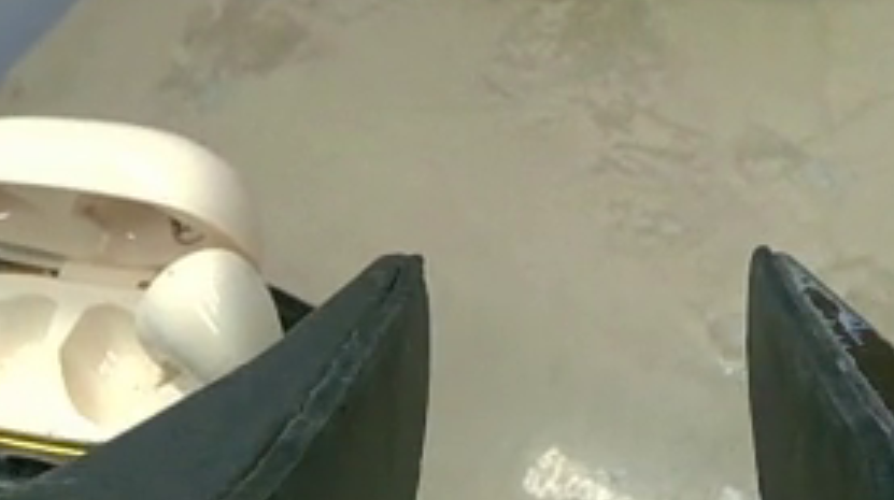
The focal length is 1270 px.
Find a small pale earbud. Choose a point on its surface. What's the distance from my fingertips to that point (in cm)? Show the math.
Where the fingertips would meet: at (581, 278), depth: about 14.9 cm
Small pale earbud: at (204, 314), depth: about 14.8 cm
Ahead = object depth - fingertip depth = 14.8 - 14.9 = -0.1 cm
Right of the fingertips: about -4.4 cm
Down from the fingertips: about 0.4 cm
Distance = sqrt(ahead^2 + right^2 + down^2) = sqrt((-0.1)^2 + (-4.4)^2 + 0.4^2) = 4.4 cm
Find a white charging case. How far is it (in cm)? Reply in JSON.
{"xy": [20, 356], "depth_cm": 16.0}
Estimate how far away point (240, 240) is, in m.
0.153
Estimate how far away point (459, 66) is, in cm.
64.7
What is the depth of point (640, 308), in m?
0.529
